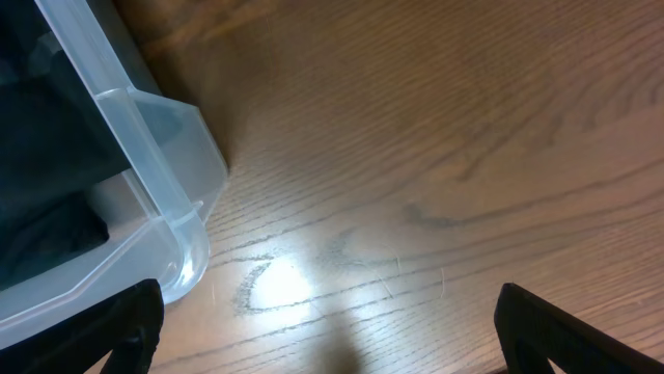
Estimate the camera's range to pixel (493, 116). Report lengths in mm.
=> 268 mm.
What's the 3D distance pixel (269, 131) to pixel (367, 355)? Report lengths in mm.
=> 227 mm.
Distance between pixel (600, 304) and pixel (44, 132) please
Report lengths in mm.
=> 460 mm.
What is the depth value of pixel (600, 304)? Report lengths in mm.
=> 316 mm.
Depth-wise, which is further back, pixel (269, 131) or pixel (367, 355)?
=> Pixel (367, 355).
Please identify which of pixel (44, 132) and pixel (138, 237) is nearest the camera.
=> Pixel (44, 132).
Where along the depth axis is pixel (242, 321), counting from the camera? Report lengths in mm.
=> 305 mm.
